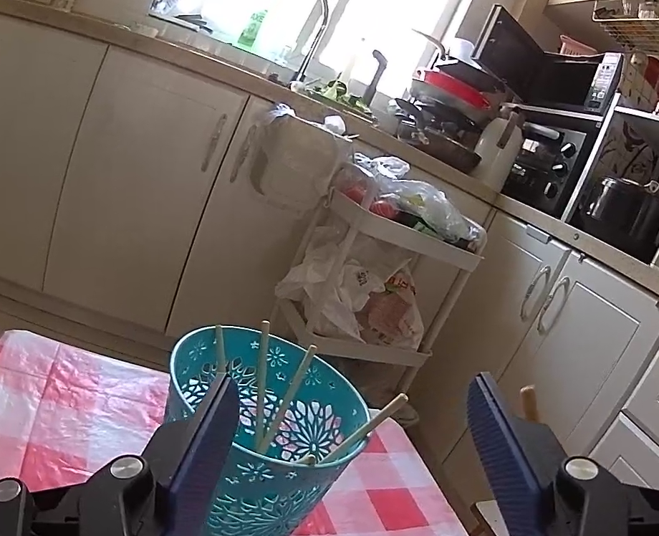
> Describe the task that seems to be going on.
Apparently putting sticks into a basket or taking them out
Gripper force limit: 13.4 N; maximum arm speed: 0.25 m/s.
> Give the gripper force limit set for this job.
13.4 N
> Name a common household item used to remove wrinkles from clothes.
An iron
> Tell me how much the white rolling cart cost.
Can't tell from the photo
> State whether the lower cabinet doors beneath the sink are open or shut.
Shut
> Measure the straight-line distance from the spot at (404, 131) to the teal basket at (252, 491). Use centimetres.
116.3cm
